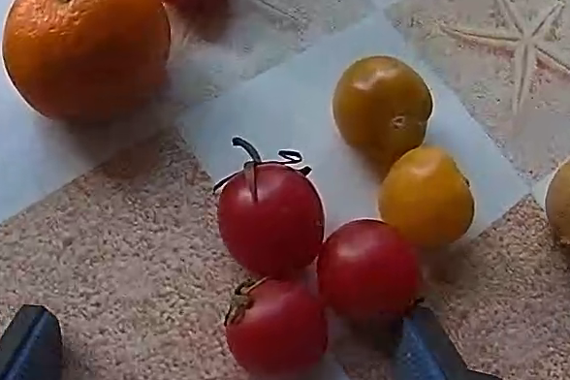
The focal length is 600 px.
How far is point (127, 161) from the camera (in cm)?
13.9
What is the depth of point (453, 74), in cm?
15.2
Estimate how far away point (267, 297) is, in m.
0.111
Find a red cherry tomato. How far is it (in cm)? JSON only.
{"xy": [366, 266], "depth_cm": 11.2}
